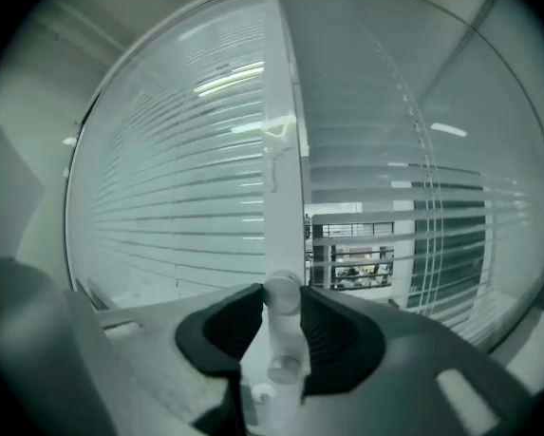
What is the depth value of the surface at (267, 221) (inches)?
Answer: 4.8
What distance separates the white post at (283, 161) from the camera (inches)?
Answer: 4.7
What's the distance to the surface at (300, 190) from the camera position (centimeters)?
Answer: 11.6
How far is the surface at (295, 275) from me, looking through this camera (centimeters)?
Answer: 12.0
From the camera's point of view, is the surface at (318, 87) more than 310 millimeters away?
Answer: No.
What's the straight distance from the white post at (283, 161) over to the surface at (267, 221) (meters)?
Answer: 0.054
